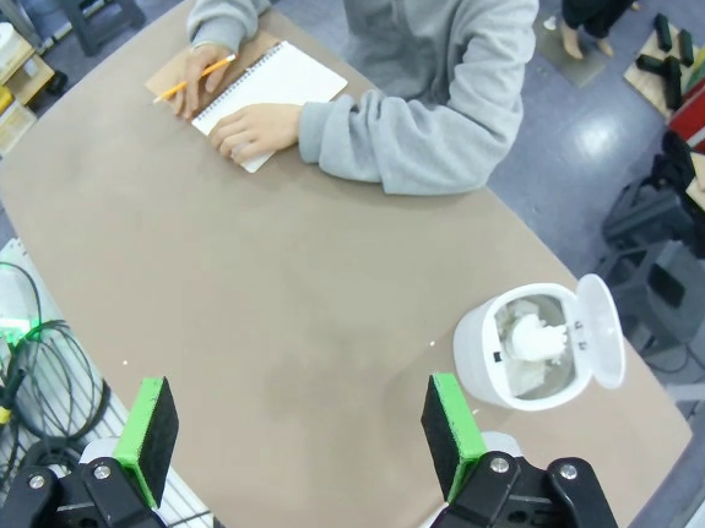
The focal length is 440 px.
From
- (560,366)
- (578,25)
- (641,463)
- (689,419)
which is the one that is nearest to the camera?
(560,366)

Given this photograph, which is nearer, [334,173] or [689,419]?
[334,173]

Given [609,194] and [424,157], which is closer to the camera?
[424,157]

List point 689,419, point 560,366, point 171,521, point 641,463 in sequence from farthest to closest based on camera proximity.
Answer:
point 689,419
point 171,521
point 641,463
point 560,366

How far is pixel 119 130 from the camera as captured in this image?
64.9 centimetres

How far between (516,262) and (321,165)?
302 mm

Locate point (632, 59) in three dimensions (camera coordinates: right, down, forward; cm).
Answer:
(144.6, -106.8, 181.2)

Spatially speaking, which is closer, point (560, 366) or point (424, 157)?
point (560, 366)

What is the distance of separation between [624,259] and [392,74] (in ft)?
3.560

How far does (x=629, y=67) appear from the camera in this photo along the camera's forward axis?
1778mm

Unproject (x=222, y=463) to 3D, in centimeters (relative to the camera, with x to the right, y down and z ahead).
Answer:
(-17.2, 26.5, 53.5)

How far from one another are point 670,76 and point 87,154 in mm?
2420

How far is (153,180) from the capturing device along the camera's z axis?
0.627 m

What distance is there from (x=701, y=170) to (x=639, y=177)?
0.566m

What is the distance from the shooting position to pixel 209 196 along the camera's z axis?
621 mm

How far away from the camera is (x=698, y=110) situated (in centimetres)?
143.9

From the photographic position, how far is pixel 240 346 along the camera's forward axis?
22.54 inches

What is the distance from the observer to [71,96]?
2.197 feet

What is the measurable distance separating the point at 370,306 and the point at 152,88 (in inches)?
20.25

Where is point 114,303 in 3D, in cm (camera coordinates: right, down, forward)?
(-34.5, 5.5, 58.3)

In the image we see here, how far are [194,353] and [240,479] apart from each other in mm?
182

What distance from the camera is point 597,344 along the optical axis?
0.398 m

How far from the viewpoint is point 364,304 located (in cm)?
58.6
